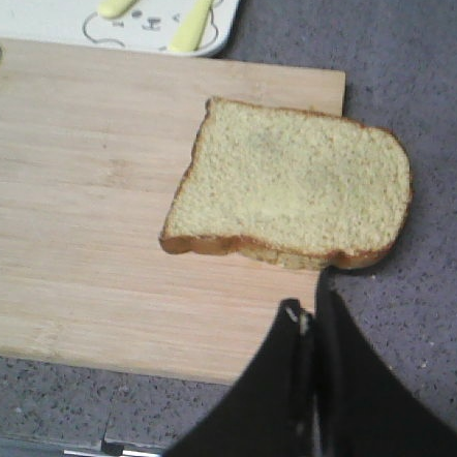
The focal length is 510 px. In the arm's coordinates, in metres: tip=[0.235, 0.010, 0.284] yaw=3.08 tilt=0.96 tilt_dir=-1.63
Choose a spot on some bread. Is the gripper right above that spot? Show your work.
Bread: pixel (293, 188)
Spot straight below the gripper: (316, 454)
Offset right in the picture ≈ -0.011 m
Offset up in the picture ≈ 0.145 m
Picture right, in the arm's axes = (cos(yaw), sin(yaw)) = (cos(3.08), sin(3.08)) = (-0.998, 0.062)
Picture up, in the arm's axes = (-sin(yaw), cos(yaw)) = (-0.062, -0.998)
Move = offset right × picture right + offset up × picture up = -0.011 × (-0.998, 0.062) + 0.145 × (-0.062, -0.998) = (0.002, -0.145) m
Goal = tip + move = (0.235, 0.010) + (0.002, -0.145) = (0.237, -0.135) m
Distance to move = √(0.002² + (-0.145)²) = 0.145 m
Lined up (within 0.02 m)? 0.145 ≥ 0.02, so no
